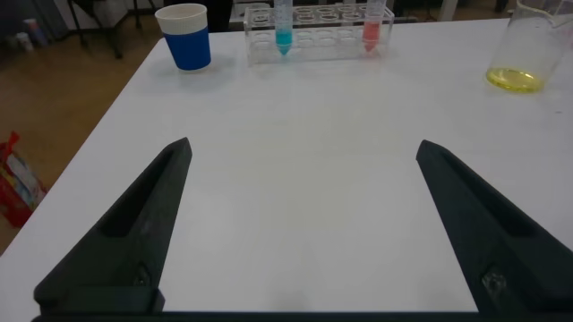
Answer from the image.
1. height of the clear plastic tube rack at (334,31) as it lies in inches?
2.8 inches
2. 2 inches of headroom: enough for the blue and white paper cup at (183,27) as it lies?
Nope
